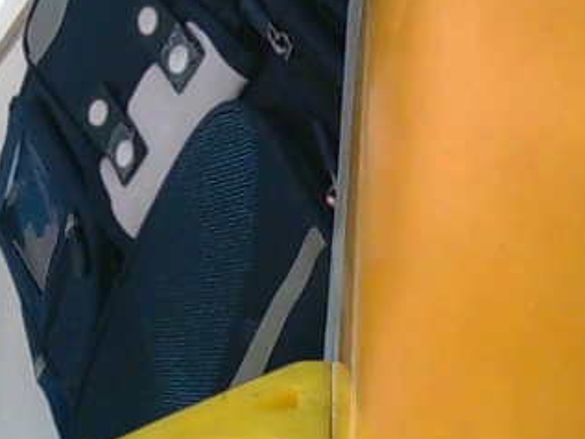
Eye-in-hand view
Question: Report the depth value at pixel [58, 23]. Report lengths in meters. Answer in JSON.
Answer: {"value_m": 0.422}

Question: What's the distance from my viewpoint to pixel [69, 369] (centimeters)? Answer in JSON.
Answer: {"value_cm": 42.2}

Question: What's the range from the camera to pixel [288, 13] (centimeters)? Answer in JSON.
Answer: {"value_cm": 27.8}

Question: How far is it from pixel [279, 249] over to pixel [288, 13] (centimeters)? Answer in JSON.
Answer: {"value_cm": 9.2}

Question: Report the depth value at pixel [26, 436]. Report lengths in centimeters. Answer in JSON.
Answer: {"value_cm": 61.4}

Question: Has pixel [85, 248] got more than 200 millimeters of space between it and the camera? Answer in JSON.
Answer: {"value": true}

